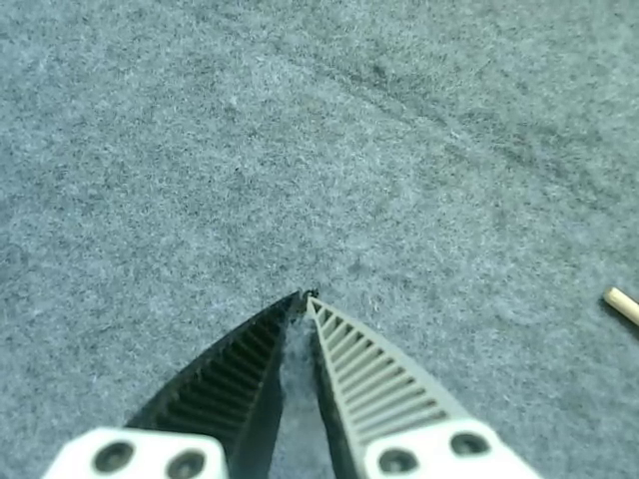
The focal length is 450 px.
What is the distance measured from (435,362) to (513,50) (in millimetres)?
124

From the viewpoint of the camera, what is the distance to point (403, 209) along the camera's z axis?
0.168 m

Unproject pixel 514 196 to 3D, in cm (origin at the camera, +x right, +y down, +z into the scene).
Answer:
(7.2, -1.6, 16.6)

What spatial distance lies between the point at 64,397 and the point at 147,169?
0.091 m

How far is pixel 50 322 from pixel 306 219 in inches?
4.12

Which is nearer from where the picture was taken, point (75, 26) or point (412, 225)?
point (412, 225)

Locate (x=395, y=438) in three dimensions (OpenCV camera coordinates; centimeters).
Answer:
(1.3, 3.4, 7.6)

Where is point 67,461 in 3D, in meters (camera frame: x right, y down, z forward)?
(-0.040, 0.035, 0.071)

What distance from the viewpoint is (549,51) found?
0.176 metres

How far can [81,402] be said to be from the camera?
0.165m

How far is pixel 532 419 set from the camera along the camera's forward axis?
0.494 feet

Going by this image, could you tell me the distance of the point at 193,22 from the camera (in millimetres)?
194

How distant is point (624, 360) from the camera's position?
15.2 centimetres

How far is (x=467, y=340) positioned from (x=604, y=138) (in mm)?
91

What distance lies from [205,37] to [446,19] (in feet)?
0.329

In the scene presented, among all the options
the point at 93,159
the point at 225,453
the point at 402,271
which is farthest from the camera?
the point at 93,159

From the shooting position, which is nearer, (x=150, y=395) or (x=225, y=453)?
(x=225, y=453)

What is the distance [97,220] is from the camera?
0.586 ft

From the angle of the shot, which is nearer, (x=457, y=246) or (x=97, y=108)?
(x=457, y=246)

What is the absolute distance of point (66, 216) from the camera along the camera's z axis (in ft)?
0.591

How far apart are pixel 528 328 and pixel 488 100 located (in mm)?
87

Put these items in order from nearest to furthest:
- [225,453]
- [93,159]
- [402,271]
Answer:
[225,453]
[402,271]
[93,159]

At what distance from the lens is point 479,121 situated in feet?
0.567
